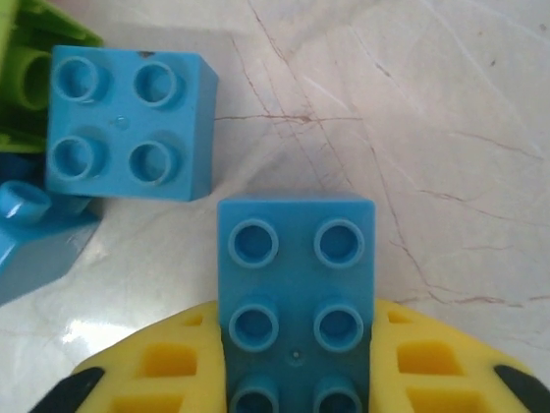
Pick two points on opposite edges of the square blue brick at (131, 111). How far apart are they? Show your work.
True size ≈ 3.1 cm
Opposite edges: (127, 196), (135, 50)
Size in the image = √((135 - 127)² + (196 - 50)²) = 146 px
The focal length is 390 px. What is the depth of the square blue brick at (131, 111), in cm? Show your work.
Depth = focal length × true size / size in the image = 390 × 3.1 / 146 = 8.3 cm
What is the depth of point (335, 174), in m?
0.100
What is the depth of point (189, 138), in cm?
8.1
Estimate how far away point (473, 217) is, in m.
0.100
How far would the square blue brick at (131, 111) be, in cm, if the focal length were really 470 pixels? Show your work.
Depth = focal length × true size / size in the image = 470 × 3.1 / 146 = 10.0 cm
